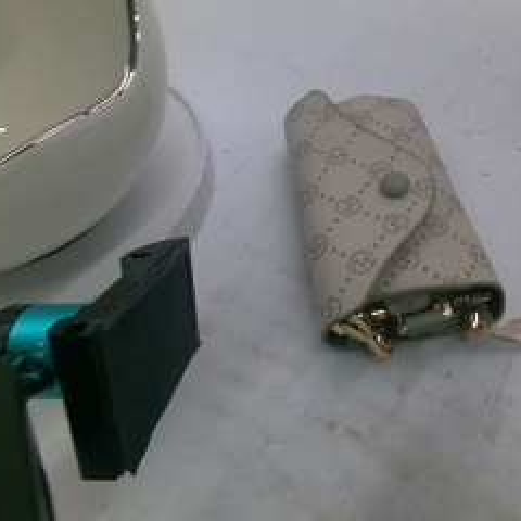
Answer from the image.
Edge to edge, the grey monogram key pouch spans 57 millimetres.
